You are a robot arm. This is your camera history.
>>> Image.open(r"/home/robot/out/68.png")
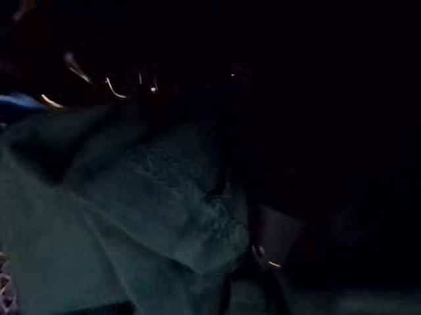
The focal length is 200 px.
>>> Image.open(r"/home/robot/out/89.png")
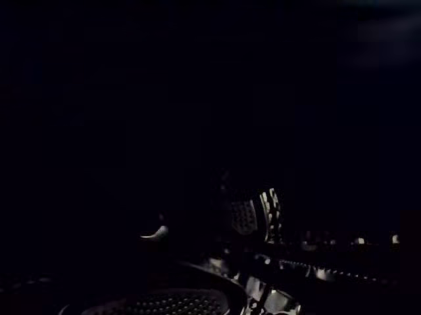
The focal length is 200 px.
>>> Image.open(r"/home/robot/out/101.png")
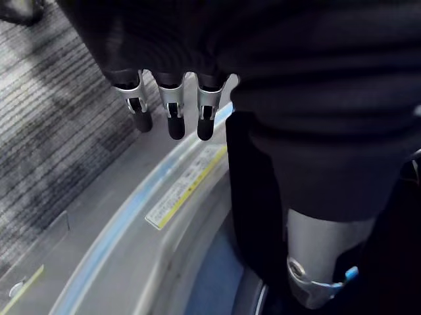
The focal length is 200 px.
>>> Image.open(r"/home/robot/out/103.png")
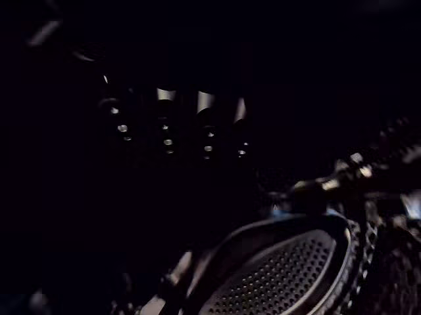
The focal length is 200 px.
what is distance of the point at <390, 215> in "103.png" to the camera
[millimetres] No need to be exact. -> Around 125 millimeters.
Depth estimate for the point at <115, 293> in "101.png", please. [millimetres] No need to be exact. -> Around 125 millimeters.
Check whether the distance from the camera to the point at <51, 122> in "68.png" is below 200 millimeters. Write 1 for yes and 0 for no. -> 1
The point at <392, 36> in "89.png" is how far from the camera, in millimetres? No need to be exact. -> Around 65 millimeters.
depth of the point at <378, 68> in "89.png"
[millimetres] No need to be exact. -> Around 69 millimeters.
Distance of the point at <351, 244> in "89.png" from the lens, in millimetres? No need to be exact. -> Around 69 millimeters.
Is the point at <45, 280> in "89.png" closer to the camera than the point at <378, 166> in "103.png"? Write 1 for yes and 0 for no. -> 1
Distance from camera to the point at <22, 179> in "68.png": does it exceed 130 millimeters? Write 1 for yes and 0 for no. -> 0
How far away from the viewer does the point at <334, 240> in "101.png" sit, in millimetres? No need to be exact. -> Around 64 millimeters.
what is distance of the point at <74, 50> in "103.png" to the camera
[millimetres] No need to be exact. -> Around 136 millimeters.
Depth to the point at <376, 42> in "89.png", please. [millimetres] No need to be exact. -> Around 63 millimeters.
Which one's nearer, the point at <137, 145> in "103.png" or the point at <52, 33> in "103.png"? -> The point at <52, 33> in "103.png".
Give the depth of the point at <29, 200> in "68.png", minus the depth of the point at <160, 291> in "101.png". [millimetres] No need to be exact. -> -45 millimeters.
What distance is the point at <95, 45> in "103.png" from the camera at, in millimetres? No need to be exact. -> Around 135 millimeters.
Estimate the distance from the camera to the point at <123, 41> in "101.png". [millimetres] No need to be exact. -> Around 84 millimeters.
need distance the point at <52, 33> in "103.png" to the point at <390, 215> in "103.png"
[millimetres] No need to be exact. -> Around 242 millimeters.
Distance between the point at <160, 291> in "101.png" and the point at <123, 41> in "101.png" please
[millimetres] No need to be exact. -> Around 134 millimeters.
